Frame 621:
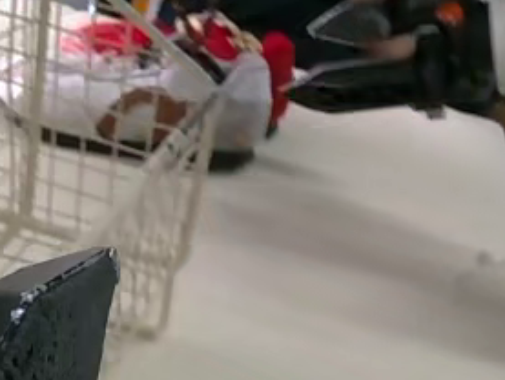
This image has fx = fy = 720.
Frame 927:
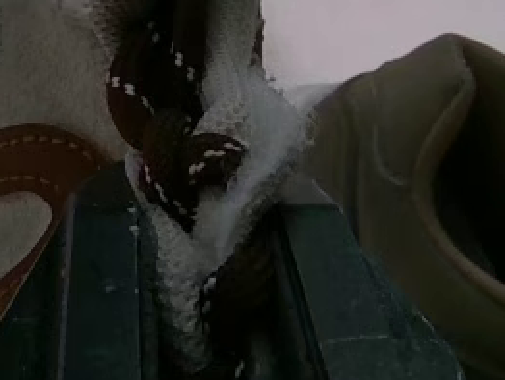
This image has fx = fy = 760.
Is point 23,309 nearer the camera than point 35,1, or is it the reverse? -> point 23,309
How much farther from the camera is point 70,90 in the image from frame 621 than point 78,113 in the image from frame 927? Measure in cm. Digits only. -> 29.3
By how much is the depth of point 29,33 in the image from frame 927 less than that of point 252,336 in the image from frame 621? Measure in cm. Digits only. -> 20.3
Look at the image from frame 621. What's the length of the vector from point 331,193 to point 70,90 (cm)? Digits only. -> 16.1
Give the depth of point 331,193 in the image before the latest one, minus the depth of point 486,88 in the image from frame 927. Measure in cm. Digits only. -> 21.1
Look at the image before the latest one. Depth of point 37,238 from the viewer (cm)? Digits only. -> 31.4
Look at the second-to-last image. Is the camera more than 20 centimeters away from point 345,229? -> Yes.
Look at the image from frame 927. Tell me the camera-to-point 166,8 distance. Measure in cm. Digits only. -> 8.1
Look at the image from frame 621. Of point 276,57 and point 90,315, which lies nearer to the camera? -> point 90,315
